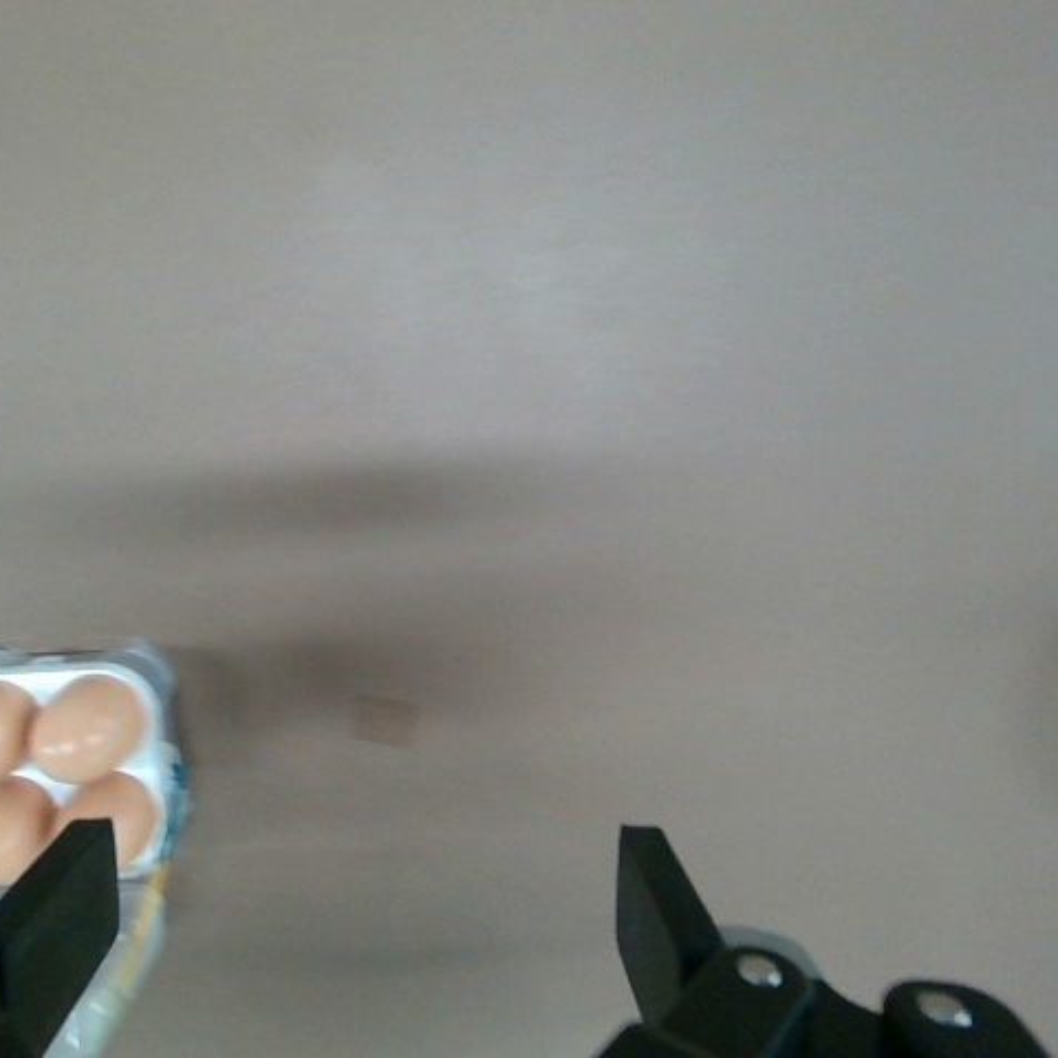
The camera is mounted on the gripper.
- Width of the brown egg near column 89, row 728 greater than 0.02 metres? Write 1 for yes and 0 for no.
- 1
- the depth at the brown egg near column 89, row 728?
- about 355 millimetres
